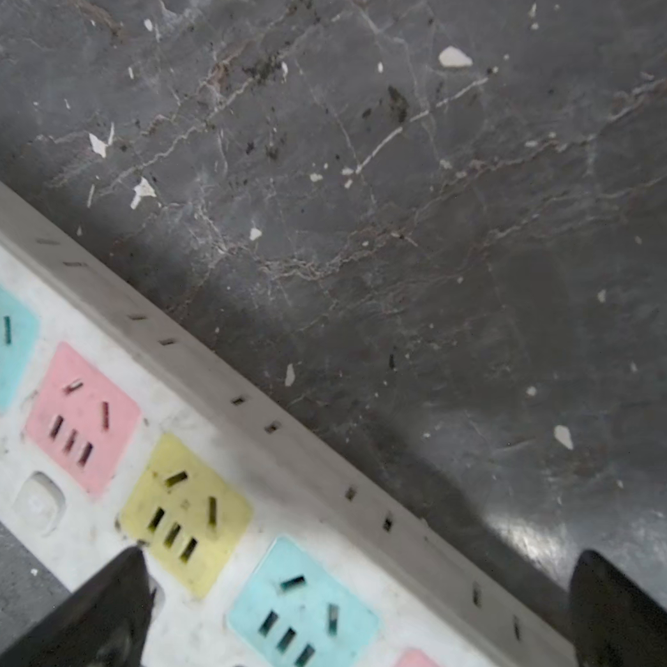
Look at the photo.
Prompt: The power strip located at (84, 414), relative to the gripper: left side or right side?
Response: left

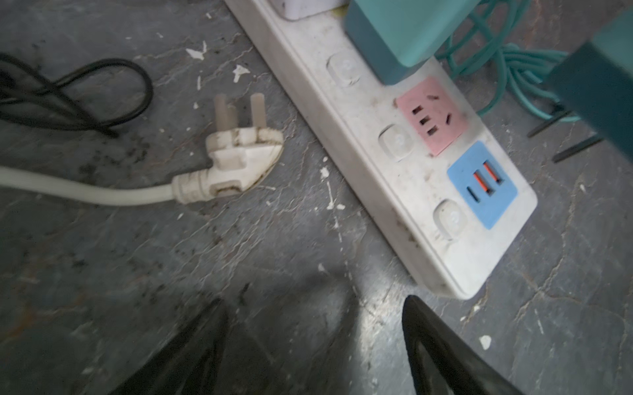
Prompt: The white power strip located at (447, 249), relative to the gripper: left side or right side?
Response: right

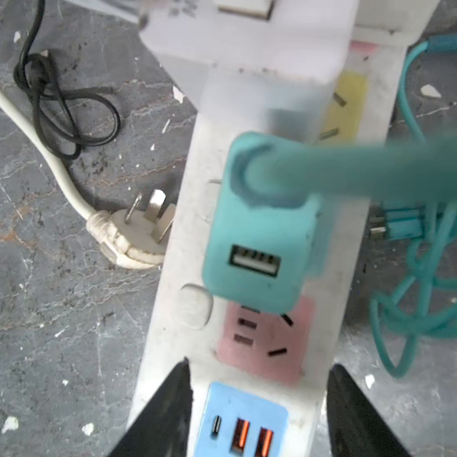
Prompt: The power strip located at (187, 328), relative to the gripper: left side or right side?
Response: left

